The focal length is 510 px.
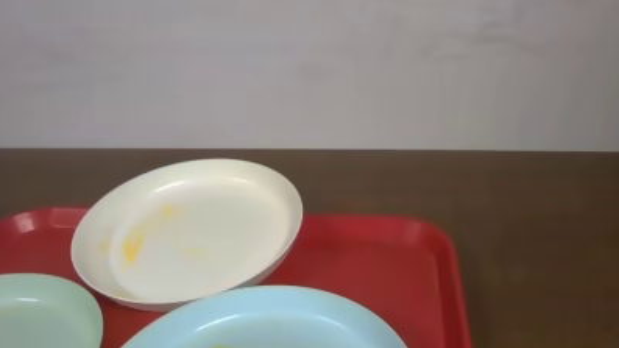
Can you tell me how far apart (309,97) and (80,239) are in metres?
0.30

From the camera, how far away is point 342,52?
582 mm

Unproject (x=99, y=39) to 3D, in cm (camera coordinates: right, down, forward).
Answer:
(-24.2, -15.4, 60.9)

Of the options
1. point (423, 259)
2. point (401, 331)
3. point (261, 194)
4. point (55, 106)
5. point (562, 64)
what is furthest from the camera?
point (55, 106)

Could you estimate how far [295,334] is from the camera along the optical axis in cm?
33.1

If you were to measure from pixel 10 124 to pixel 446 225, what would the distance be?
0.56 metres

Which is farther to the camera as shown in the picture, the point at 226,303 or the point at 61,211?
the point at 61,211

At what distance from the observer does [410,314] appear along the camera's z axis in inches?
13.87

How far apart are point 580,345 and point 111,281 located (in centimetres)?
33.9

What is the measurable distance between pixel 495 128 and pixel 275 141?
267 mm

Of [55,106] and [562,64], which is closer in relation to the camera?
[562,64]

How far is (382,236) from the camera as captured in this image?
43.6 centimetres

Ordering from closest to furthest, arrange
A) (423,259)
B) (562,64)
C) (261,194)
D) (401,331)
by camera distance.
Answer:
(401,331) → (423,259) → (261,194) → (562,64)

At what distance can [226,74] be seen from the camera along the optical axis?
0.61 m

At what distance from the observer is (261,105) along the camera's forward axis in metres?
0.62

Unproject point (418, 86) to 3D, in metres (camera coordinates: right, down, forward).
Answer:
(0.128, -0.101, 0.587)

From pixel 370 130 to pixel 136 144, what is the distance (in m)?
0.30

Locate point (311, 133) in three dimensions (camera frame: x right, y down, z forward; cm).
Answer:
(0.3, -4.9, 62.7)

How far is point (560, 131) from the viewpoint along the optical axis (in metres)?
0.59

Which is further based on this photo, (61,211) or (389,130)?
(389,130)

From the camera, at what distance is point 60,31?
2.008 feet

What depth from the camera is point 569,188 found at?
1.663ft

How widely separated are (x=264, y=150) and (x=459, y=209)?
10.29 inches
